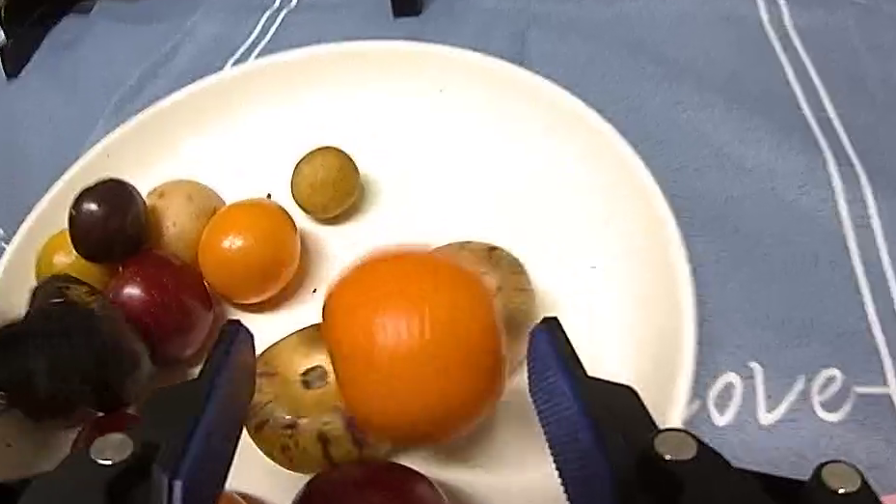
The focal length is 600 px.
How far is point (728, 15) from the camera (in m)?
0.273
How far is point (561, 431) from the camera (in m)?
0.094
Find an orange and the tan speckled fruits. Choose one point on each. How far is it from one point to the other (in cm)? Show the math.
Orange: at (414, 358), depth ~ 12.2 cm
Tan speckled fruits: at (303, 406), depth ~ 14.4 cm
Gap in the image plane ~ 3.4 cm
Depth gap = 14.4 - 12.2 = 2.2 cm
Distance = sqrt(gap in the image plane**2 + depth gap**2) = sqrt(3.4**2 + 2.2**2) = 4.0 cm
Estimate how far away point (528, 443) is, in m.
0.154
